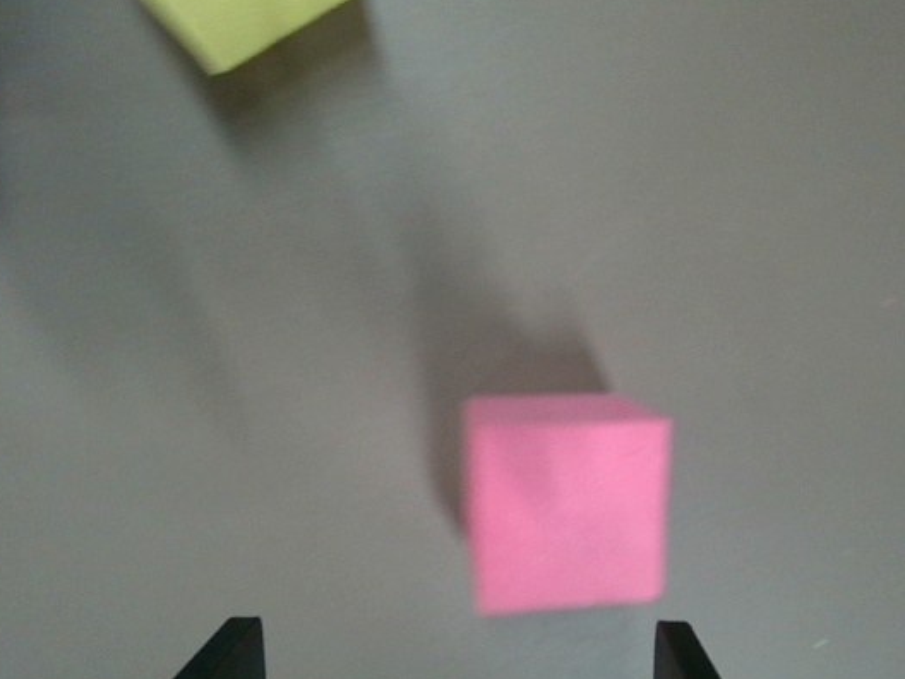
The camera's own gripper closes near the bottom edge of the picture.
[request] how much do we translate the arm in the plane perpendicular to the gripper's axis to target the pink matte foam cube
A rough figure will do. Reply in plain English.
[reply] The planar move that aligns the end effector with the pink matte foam cube is 3 cm right and 4 cm up.
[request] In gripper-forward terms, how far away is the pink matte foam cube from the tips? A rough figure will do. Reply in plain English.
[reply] Moving straight along its axis, the tool tip reaches the level of the pink matte foam cube after 3 cm.
